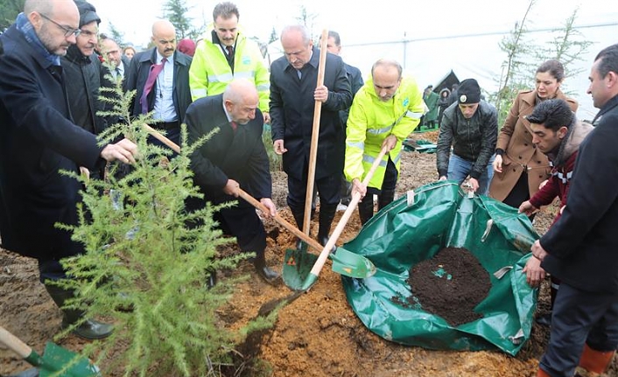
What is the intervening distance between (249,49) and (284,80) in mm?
635

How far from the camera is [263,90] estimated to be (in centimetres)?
399

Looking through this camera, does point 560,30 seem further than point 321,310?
Yes

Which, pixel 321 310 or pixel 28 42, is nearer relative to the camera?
pixel 28 42

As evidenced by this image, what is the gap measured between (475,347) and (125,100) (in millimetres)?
2454

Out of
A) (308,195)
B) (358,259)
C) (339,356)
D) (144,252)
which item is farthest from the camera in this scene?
(308,195)

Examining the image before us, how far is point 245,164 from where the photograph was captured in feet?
10.6

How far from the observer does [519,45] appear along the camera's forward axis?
27.3ft

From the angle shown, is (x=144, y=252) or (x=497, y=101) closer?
(x=144, y=252)

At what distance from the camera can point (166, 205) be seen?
1773mm

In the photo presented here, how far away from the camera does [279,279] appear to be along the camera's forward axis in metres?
3.35

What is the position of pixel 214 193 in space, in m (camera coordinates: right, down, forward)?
(-0.74, 0.04, 3.02)

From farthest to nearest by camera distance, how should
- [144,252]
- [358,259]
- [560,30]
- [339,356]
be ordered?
1. [560,30]
2. [358,259]
3. [339,356]
4. [144,252]

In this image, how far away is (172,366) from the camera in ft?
5.72

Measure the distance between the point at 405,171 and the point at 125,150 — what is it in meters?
5.74

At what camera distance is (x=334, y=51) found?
477cm

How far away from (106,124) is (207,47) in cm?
117

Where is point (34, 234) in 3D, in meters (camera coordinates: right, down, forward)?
(-1.63, 0.28, 2.26)

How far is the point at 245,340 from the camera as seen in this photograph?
2037 mm

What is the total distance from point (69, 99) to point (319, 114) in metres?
1.89

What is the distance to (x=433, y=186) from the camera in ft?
11.0

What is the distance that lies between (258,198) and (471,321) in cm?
187

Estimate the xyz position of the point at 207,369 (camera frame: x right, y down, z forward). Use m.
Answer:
(-0.48, 0.86, 1.80)
